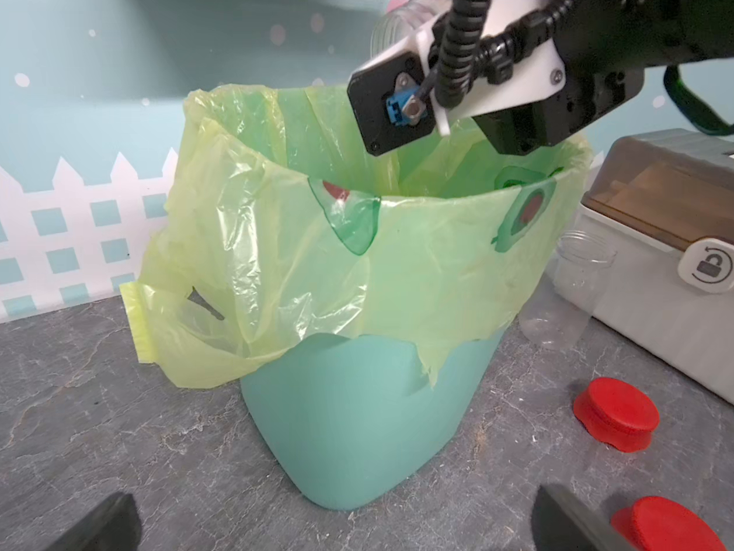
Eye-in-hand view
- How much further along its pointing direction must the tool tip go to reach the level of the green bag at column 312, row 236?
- 3.5 inches from the fingertips.
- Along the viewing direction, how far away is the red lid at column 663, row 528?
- The depth is 11.7 inches.
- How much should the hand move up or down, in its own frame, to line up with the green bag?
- Roughly 1.4 inches up.
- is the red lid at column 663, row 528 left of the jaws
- Nope
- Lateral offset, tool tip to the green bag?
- My estimate is 0.3 inches left.
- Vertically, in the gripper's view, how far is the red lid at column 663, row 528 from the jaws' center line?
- 7.7 inches down.
